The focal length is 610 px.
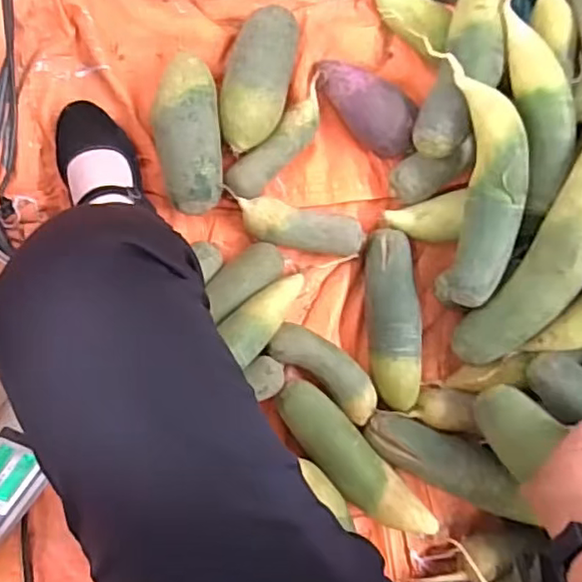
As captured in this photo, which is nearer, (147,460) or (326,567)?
(147,460)

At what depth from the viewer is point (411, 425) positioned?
717 millimetres

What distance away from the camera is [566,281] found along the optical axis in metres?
0.675

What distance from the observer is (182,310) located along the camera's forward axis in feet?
0.990

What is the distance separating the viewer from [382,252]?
73.8 cm

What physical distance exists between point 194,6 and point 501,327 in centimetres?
51.8

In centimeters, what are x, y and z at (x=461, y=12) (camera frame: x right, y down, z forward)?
(17.8, -30.8, 73.0)

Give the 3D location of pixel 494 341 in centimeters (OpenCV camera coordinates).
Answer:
(20.7, 5.4, 71.4)

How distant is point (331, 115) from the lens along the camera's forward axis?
0.781m

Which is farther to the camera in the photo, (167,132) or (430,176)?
(430,176)

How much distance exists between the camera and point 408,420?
2.363 ft

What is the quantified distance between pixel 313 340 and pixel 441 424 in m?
0.167

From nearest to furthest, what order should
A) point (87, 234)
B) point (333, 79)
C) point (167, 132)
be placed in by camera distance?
point (87, 234)
point (167, 132)
point (333, 79)

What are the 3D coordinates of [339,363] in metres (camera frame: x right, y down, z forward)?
(0.046, 0.080, 0.702)

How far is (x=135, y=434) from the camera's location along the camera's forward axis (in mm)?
280

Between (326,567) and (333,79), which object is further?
(333,79)

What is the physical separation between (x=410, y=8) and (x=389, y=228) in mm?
267

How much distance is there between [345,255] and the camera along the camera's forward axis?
2.425 feet

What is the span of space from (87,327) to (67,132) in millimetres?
500

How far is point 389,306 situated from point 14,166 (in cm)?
46.6

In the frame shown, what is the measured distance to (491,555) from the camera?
2.374 feet

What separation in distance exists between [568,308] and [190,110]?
0.449 metres

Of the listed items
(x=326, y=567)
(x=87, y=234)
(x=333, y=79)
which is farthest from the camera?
(x=333, y=79)
